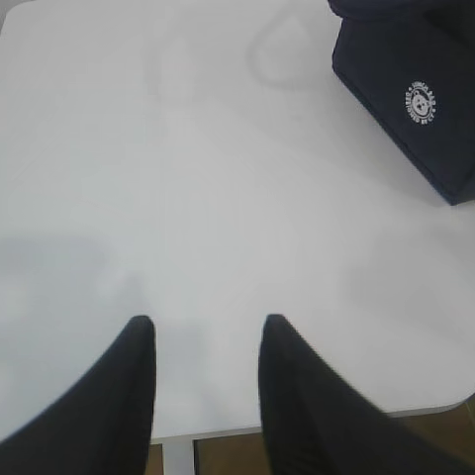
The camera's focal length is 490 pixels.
Quick one: lateral offset from the jaws to the little round white logo at pixel (421, 103)? No need to be exact. -> right: 18 centimeters
Estimate how much forward motion is left before the fingertips draw level with the little round white logo at pixel (421, 103). No need to be exact. -> 31 centimeters
Homework: in the wrist camera image, how far above or below the gripper axis is the little round white logo at pixel (421, 103)? No need to be exact. -> up: 2 centimeters
